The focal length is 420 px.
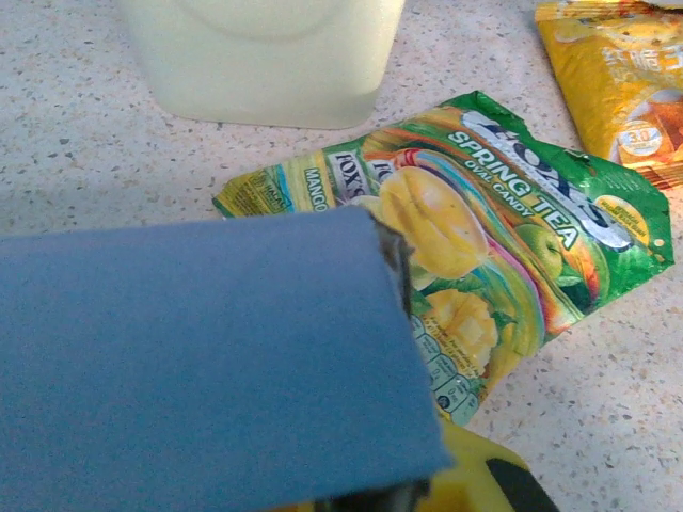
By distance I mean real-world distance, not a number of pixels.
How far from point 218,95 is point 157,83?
0.095ft

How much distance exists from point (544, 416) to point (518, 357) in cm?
3.9

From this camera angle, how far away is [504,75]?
0.26 metres

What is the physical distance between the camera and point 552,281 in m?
0.15

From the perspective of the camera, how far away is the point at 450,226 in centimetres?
15.8

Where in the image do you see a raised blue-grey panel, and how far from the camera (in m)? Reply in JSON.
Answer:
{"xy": [192, 352], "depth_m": 0.050}

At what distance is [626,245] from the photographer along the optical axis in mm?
174

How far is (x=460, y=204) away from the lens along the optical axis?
0.534ft

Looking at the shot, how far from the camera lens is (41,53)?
21.8 centimetres

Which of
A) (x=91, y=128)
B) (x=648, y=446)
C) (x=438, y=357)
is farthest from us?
(x=91, y=128)

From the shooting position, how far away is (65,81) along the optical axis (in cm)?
21.2

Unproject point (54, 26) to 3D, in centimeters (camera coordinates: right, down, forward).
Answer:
(-15.9, -12.9, 22.8)

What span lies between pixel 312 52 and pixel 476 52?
13.9cm

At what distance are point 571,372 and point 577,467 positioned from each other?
0.121 ft

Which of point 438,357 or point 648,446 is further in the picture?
point 648,446

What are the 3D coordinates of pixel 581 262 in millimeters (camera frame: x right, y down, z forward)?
(93, 1, 163)

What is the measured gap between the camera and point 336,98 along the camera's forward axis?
201mm

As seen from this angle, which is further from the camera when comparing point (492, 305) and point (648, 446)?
point (648, 446)
